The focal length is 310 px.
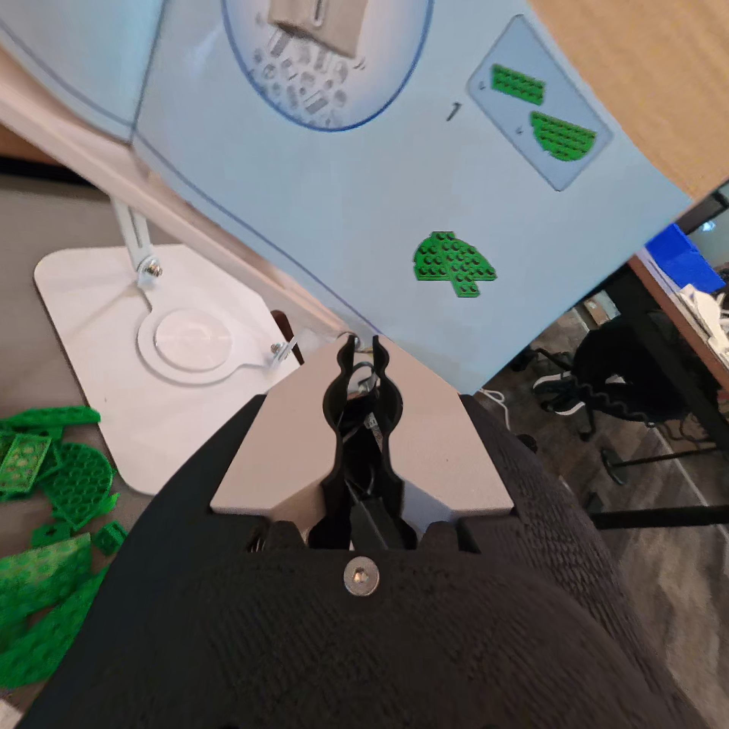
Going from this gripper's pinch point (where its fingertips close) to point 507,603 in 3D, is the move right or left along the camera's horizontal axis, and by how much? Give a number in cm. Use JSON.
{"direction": "right", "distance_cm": 2.2}

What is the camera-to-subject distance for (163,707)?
3.8 cm

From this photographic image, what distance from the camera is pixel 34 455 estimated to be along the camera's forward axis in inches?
7.35

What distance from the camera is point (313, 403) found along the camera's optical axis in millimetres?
92

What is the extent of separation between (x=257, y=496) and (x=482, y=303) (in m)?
0.124

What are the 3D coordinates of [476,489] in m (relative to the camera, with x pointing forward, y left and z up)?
(0.068, -0.025, -0.028)

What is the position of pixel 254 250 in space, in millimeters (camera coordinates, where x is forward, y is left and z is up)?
(145, 52, 54)

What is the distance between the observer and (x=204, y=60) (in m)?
0.113

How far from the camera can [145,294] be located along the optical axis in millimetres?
276

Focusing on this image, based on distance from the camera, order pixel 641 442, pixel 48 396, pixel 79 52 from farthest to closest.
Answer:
pixel 641 442 > pixel 48 396 > pixel 79 52

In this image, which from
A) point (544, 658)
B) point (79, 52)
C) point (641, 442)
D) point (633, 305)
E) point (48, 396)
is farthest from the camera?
point (641, 442)

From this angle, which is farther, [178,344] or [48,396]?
[178,344]

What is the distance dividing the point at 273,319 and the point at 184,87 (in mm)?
231

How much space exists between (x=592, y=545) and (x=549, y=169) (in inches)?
5.13

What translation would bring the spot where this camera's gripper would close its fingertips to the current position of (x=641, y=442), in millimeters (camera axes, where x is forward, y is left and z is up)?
(2385, -2302, -658)

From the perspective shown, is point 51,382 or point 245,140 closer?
point 245,140

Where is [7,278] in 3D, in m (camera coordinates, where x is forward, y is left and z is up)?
(0.234, 0.274, 0.066)

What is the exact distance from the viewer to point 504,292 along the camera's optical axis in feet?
0.461

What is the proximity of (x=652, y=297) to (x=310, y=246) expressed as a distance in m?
1.366

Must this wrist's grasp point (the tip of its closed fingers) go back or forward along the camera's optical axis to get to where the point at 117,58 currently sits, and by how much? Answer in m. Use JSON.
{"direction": "back", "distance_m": 0.040}

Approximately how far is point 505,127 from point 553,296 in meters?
0.071

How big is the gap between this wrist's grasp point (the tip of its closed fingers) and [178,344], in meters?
0.198

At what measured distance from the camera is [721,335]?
3.407ft

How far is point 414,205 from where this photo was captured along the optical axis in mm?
129

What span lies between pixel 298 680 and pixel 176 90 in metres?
0.178

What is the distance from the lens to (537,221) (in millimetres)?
128

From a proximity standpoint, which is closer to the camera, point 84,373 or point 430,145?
point 430,145
